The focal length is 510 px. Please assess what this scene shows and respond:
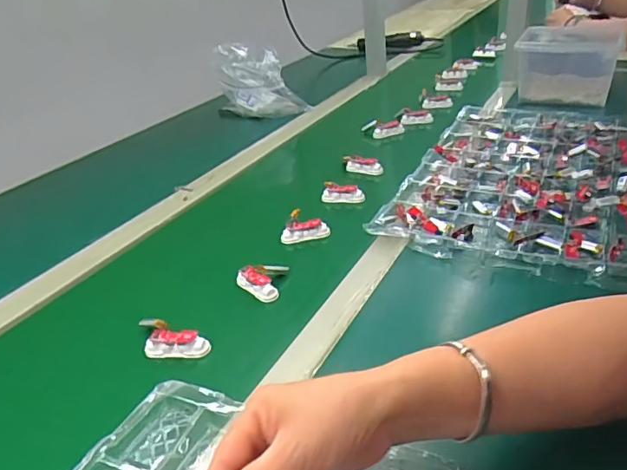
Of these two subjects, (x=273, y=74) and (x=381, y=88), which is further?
(x=381, y=88)

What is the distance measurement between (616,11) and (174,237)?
1.510 m

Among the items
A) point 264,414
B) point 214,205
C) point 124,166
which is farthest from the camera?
point 124,166

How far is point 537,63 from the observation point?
102.4 cm

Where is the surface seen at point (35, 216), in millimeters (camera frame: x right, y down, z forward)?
(-387, -25, 769)

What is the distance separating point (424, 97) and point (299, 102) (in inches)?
10.13

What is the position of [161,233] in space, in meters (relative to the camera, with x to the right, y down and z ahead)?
(-0.208, -0.001, 0.742)

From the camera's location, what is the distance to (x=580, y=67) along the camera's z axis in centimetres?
105.1

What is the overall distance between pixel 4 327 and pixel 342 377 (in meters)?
0.441

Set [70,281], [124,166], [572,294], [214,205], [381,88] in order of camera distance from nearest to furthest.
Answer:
[572,294] → [70,281] → [214,205] → [124,166] → [381,88]

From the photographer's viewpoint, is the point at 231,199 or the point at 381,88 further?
the point at 381,88

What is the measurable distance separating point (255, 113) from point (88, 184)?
0.371m

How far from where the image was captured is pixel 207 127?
1.074m

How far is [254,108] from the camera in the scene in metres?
1.063

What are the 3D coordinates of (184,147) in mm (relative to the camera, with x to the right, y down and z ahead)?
(-245, -168, 1026)

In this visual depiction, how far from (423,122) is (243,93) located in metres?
0.357

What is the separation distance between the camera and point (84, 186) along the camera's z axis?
0.824m

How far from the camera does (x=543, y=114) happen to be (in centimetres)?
90.7

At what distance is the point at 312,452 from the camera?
27.7 centimetres

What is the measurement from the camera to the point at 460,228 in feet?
2.022

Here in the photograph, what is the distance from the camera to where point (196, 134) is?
105.2cm

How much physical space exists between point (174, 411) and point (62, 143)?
3.257 ft

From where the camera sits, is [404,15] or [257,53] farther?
[404,15]
